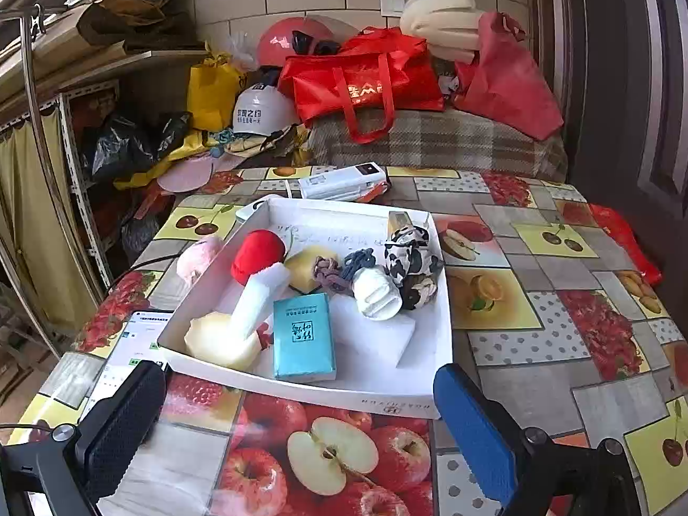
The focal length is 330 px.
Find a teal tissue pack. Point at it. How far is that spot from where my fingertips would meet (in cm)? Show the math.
Where the fingertips would meet: pixel (298, 363), depth ≈ 13.1 cm
Teal tissue pack: pixel (303, 337), depth ≈ 26.6 cm
Ahead = object depth - fingertip depth = 26.6 - 13.1 = 13.5 cm
Right of the fingertips ≈ 0.4 cm
Down from the fingertips ≈ 1.4 cm
Distance = √(ahead² + right² + down²) = √(13.5² + 0.4² + 1.4²) = 13.6 cm
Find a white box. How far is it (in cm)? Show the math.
Pixel: (342, 185)
Opposite edges: (301, 196), (388, 177)
Size in the image = √((388 - 301)² + (196 - 177)²) = 89 px
True size ≈ 15.2 cm
Distance = focal length × true size / size in the image = 330 × 15.2 / 89 = 56.4 cm
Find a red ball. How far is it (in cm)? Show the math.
Pixel: (256, 255)
Opposite edges: (230, 269), (279, 237)
Size in the image = √((279 - 230)² + (269 - 237)²) = 59 px
True size ≈ 6.5 cm
Distance = focal length × true size / size in the image = 330 × 6.5 / 59 = 36.4 cm
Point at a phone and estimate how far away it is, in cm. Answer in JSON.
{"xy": [129, 355], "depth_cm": 29.4}
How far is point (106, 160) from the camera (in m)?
0.850
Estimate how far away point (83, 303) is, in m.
1.087
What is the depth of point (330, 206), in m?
0.468
